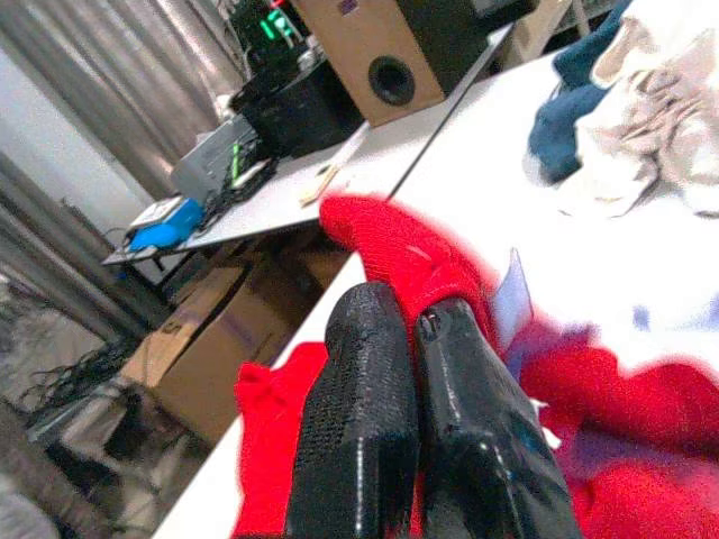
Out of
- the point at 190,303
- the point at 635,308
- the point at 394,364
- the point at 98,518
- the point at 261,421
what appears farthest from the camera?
the point at 190,303

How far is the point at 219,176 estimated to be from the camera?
4.167 ft

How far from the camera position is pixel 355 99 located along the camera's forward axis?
994 mm

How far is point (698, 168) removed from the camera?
360mm

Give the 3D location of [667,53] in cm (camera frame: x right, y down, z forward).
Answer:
(24.3, -17.5, 35.2)

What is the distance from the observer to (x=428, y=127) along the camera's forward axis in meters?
0.837

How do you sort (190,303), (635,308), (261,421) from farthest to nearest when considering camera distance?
(190,303) → (261,421) → (635,308)

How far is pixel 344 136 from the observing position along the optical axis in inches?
41.78

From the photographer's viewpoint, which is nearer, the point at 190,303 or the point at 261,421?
the point at 261,421

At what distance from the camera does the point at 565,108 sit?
19.45 inches

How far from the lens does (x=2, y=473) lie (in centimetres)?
90.1

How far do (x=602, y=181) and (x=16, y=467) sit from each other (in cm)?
113.6

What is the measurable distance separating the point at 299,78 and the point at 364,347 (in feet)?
3.554

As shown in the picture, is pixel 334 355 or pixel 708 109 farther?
pixel 708 109

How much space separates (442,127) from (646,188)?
1.509 feet

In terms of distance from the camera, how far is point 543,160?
495 millimetres

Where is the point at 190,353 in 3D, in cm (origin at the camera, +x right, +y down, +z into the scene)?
(-40.9, 18.9, 108.2)

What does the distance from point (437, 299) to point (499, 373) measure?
0.061 ft

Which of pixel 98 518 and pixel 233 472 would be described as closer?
pixel 233 472

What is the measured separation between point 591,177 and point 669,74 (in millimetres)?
102

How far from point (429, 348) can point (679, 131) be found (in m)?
0.415

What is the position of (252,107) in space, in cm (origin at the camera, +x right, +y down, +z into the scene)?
(-28.0, -42.9, 115.7)

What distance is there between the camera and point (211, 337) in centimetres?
111.7
